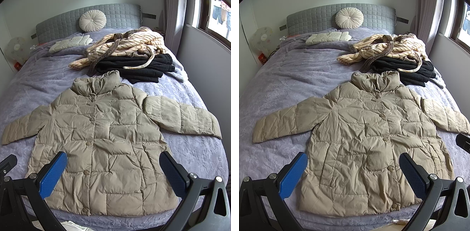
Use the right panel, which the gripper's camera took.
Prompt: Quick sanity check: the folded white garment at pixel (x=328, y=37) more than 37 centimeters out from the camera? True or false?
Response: true

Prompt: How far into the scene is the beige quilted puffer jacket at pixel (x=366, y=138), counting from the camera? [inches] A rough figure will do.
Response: 15

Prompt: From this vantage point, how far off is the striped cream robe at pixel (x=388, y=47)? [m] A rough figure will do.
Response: 0.54

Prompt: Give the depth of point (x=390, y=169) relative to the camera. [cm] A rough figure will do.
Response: 30

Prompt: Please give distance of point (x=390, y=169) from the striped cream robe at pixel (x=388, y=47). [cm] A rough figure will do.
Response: 63

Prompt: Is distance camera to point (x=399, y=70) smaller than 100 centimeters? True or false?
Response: true

